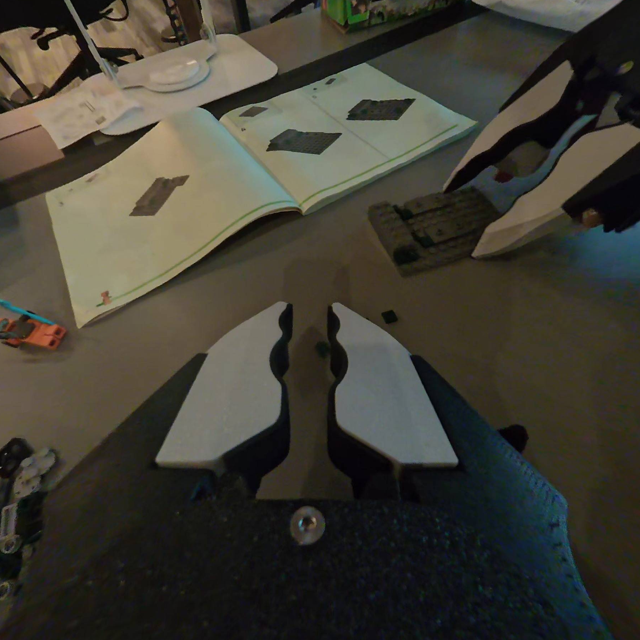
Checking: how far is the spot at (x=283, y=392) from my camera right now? 8.0 centimetres
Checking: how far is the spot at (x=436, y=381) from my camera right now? 8.6 centimetres
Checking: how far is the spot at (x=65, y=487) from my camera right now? 15.5 centimetres
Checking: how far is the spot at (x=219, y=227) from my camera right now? 22.4 centimetres
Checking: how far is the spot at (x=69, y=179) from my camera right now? 28.9 centimetres
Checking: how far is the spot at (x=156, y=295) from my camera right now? 21.6 centimetres
